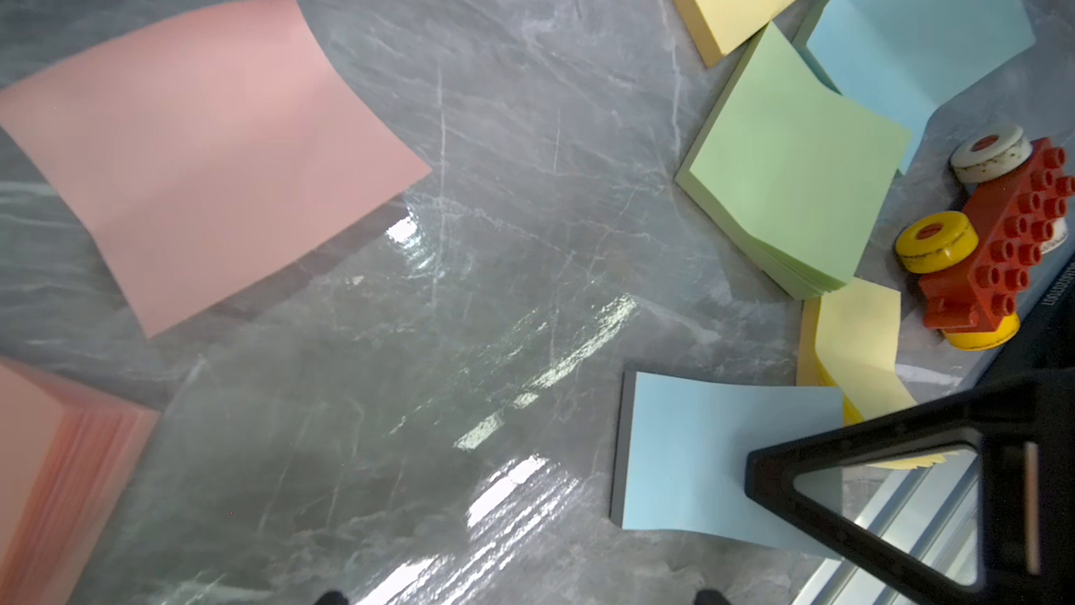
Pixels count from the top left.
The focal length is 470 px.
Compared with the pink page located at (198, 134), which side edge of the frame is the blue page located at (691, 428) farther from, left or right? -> left
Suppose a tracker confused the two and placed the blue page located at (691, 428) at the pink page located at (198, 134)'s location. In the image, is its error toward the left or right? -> left
